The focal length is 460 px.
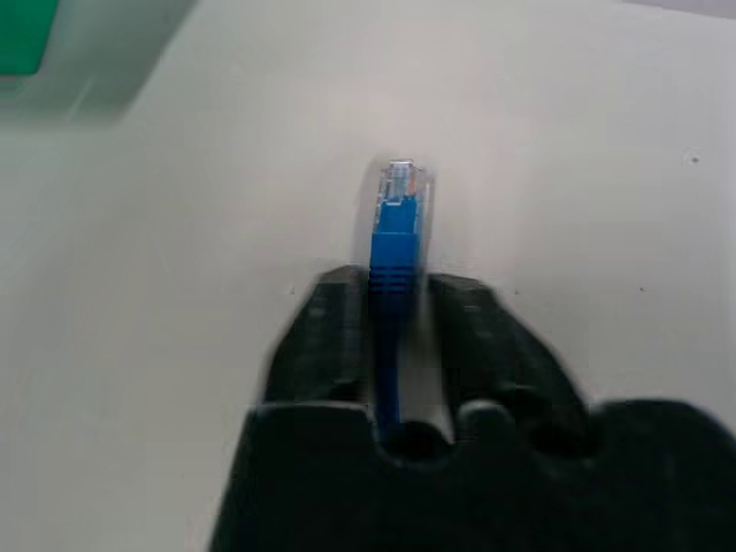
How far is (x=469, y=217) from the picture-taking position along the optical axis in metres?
0.111

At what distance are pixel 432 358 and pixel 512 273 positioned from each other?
1.07 inches

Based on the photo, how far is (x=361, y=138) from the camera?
11.9cm

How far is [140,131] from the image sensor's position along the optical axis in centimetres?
12.4

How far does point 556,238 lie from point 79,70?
0.141m

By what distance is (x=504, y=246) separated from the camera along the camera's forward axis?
10.8cm

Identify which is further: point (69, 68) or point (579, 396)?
point (69, 68)

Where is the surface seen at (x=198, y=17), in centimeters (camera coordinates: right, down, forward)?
(-4.9, -7.7, 13.5)

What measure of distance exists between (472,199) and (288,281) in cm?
5.0

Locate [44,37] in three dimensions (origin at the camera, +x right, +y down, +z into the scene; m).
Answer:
(-0.094, -0.070, 0.132)

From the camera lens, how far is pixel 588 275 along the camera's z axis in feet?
0.347

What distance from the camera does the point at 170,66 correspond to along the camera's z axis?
0.428 feet

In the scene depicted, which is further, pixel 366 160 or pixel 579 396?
pixel 366 160

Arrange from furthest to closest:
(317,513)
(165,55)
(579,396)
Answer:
1. (165,55)
2. (579,396)
3. (317,513)

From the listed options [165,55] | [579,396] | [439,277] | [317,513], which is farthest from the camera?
[165,55]

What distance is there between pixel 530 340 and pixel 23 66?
0.154 metres

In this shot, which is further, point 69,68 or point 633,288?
point 69,68

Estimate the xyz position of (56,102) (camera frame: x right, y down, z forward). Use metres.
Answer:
(-0.087, -0.049, 0.128)

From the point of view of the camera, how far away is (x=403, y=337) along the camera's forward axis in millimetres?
104

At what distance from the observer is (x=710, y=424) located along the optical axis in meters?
0.060

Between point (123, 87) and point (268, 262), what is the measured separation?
0.072m

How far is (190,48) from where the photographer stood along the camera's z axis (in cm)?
13.2

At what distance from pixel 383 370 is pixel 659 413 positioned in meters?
0.052
